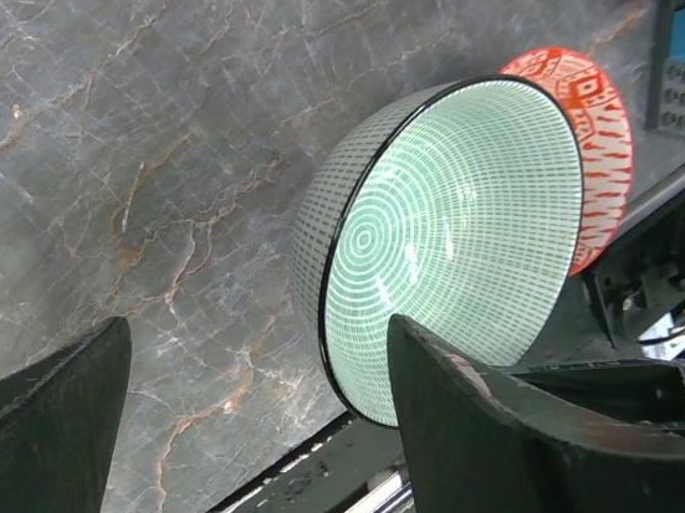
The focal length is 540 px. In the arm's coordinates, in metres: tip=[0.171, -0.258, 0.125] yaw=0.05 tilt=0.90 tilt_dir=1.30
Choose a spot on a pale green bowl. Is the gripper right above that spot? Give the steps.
Pale green bowl: pixel (439, 226)
Where the gripper would land: (167, 290)
Gap right in the image ≈ 0.084 m
Gap up in the image ≈ 0.029 m
Image right, in the arm's axes = (cos(yaw), sin(yaw)) = (cos(0.05), sin(0.05)) = (0.999, 0.050)
Image up, in the arm's axes = (-sin(yaw), cos(yaw)) = (-0.050, 0.999)
Move = gap right × image right + gap up × image up = 0.084 × (0.999, 0.050) + 0.029 × (-0.050, 0.999) = (0.082, 0.033) m
Target = tip + move = (0.171, -0.258) + (0.082, 0.033) = (0.253, -0.225) m
Distance to move = √(0.082² + 0.033²) = 0.088 m
Lined up (within 0.02 m)? 0.088 ≥ 0.02, so no
